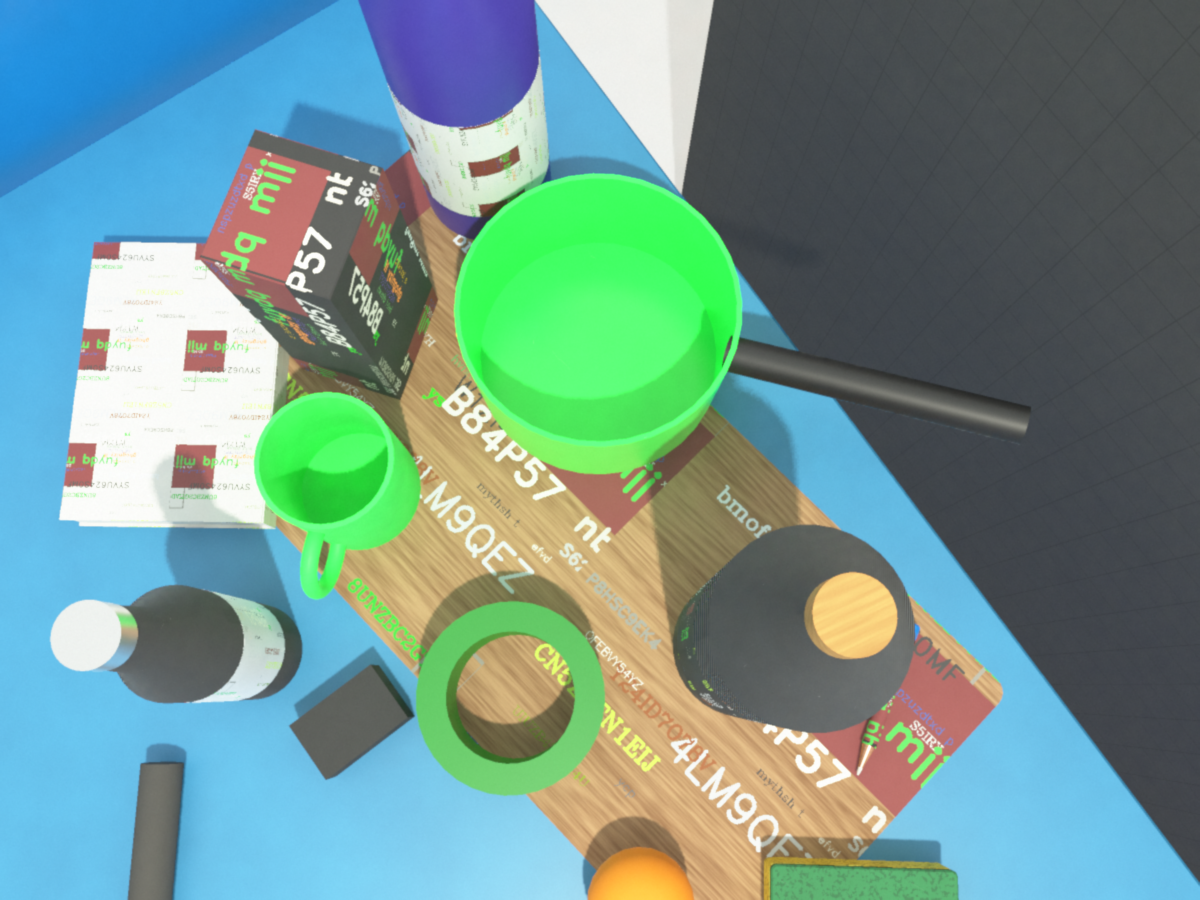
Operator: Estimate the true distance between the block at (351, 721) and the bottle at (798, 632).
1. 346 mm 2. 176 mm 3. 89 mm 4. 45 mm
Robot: 1. 346 mm
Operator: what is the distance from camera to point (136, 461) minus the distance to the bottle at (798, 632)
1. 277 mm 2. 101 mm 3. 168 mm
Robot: 1. 277 mm
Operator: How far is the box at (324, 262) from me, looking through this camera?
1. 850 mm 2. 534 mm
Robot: 2. 534 mm
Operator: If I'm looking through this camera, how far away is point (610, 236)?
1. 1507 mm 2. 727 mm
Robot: 2. 727 mm
